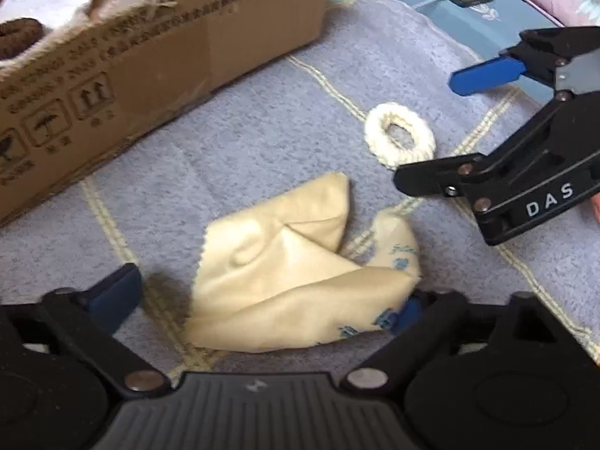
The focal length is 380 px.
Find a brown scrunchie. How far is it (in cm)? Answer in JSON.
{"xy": [13, 38], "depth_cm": 20.2}
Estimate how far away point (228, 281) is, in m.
0.15
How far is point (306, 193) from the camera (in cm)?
17.7
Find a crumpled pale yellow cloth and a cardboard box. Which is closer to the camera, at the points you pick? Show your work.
Crumpled pale yellow cloth: pixel (291, 280), depth ≈ 14.3 cm
Cardboard box: pixel (158, 66), depth ≈ 17.7 cm
Depths: 14.3 < 17.7
Answer: crumpled pale yellow cloth
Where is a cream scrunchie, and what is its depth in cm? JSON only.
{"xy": [400, 137], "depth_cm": 21.3}
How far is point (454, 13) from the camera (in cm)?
55.6
